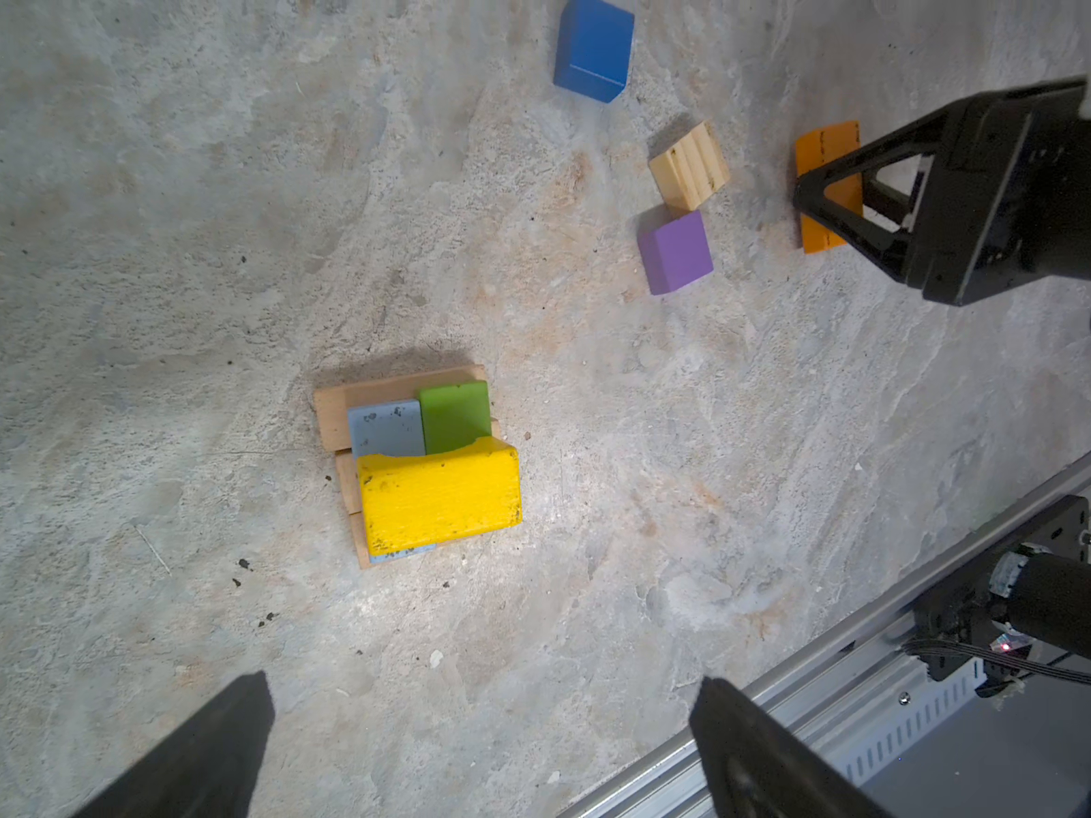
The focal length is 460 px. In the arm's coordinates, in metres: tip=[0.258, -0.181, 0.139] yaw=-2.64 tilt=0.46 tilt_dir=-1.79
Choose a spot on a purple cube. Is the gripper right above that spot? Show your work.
Purple cube: at (677, 253)
Going straight down, the gripper lands at: (391, 516)
Error right in the image ~ 0.143 m
Error up in the image ~ 0.119 m
Image right, in the arm's axes = (cos(yaw), sin(yaw)) = (cos(-2.64), sin(-2.64)) = (-0.877, -0.481)
Image up, in the arm's axes = (-sin(yaw), cos(yaw)) = (0.481, -0.877)
Move = error right * image right + error up * image up = 0.143 * (-0.877, -0.481) + 0.119 * (0.481, -0.877) = (-0.068, -0.173) m
New position = tip + move = (0.258, -0.181) + (-0.068, -0.173) = (0.190, -0.354) m
Length of the move = sqrt((-0.068)**2 + (-0.173)**2) = 0.186 m
Lined up (within 0.02 m)? 0.186 >= 0.02, so no
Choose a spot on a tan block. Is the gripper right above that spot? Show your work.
Tan block: at (691, 172)
Going straight down, the gripper lands at: (391, 516)
Error right in the image ~ 0.148 m
Error up in the image ~ 0.156 m
Image right, in the arm's axes = (cos(yaw), sin(yaw)) = (cos(-2.64), sin(-2.64)) = (-0.877, -0.481)
Image up, in the arm's axes = (-sin(yaw), cos(yaw)) = (0.481, -0.877)
Move = error right * image right + error up * image up = 0.148 * (-0.877, -0.481) + 0.156 * (0.481, -0.877) = (-0.055, -0.208) m
New position = tip + move = (0.258, -0.181) + (-0.055, -0.208) = (0.203, -0.389) m
Length of the move = sqrt((-0.055)**2 + (-0.208)**2) = 0.215 m
Lined up (within 0.02 m)? 0.215 >= 0.02, so no
